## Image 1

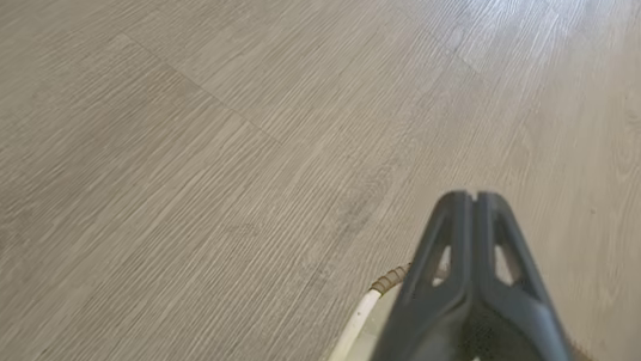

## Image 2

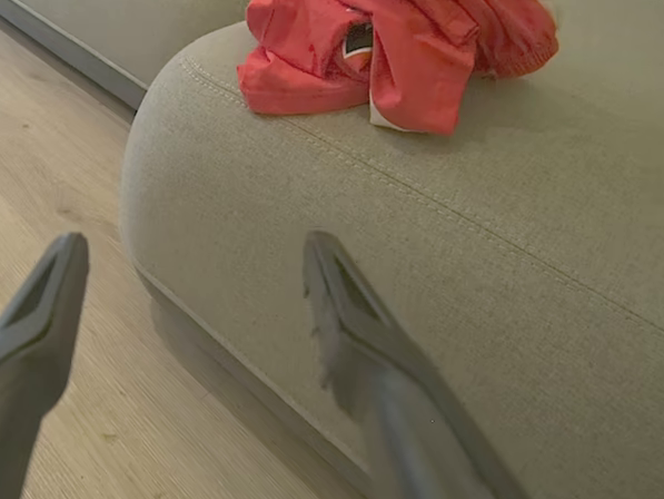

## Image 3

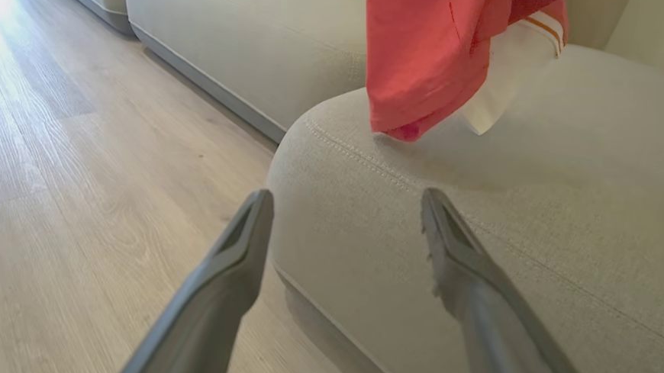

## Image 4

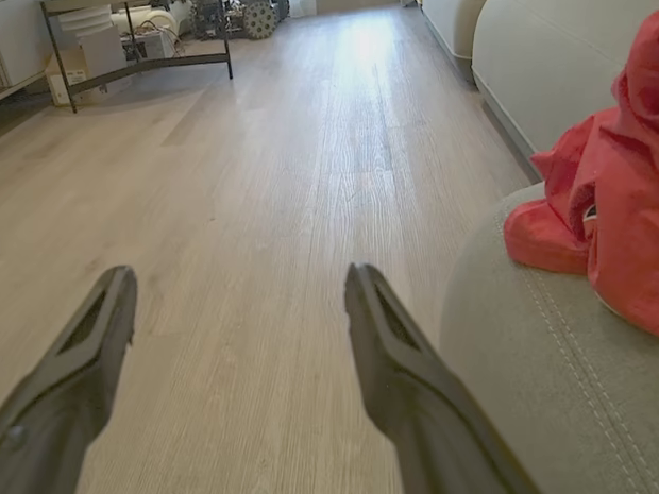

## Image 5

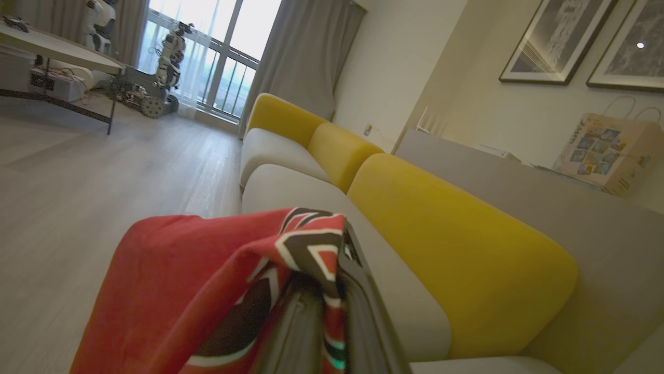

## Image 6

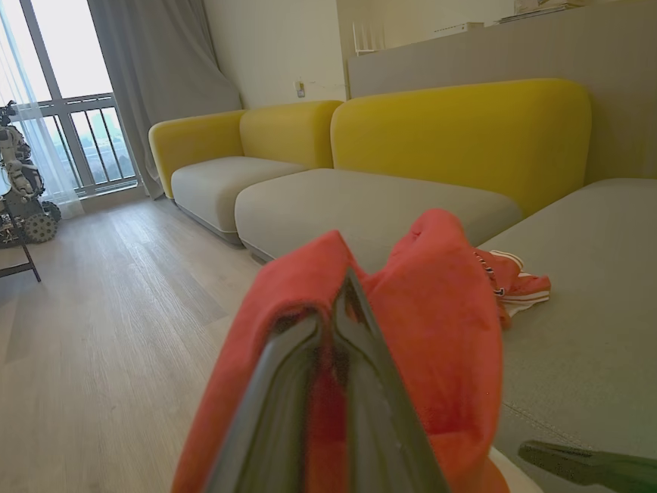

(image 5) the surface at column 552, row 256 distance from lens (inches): 27.7
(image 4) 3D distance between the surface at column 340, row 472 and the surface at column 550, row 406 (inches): 15.7
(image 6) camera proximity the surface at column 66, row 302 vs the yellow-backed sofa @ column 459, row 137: yellow-backed sofa @ column 459, row 137
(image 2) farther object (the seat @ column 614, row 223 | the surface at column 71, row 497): surface at column 71, row 497
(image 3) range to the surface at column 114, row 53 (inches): 54.9
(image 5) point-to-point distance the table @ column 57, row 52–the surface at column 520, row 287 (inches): 89.3
